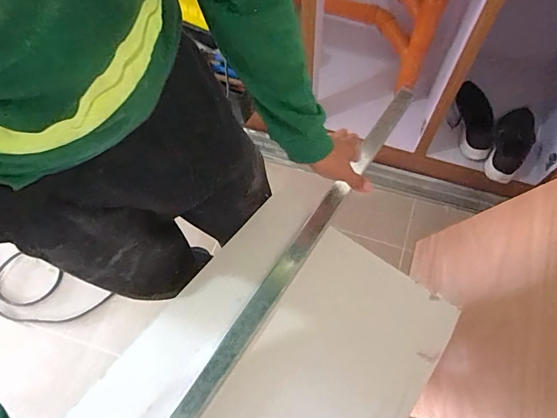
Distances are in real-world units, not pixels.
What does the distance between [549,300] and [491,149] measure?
2.111 feet

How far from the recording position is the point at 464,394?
744 mm

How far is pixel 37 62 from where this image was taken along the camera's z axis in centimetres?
29.1

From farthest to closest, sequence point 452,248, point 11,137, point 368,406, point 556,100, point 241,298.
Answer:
point 556,100 > point 452,248 > point 241,298 > point 368,406 > point 11,137

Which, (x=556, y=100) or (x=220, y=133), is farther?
(x=556, y=100)

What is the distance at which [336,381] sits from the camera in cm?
57.0

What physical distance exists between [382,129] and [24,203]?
0.652m

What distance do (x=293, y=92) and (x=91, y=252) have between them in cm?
36.9

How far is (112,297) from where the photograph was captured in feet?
3.962

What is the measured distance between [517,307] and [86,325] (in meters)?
1.143

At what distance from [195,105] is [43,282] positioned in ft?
3.195

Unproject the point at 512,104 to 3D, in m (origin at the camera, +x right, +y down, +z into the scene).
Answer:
(0.770, -0.341, 1.261)

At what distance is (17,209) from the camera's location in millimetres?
498

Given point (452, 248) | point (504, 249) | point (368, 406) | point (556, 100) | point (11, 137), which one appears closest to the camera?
point (11, 137)

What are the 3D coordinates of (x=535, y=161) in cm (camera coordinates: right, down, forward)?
(80.4, -14.7, 118.5)

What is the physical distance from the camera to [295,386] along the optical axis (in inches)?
22.31

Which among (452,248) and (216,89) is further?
(452,248)

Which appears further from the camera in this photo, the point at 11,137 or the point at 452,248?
the point at 452,248

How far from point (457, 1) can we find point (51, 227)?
123.2 centimetres

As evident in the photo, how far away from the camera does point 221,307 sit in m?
0.635

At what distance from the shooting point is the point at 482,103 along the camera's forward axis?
1256 millimetres

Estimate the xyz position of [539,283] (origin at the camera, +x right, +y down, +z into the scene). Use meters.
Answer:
(0.502, 0.142, 0.712)

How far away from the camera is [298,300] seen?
65.7 cm
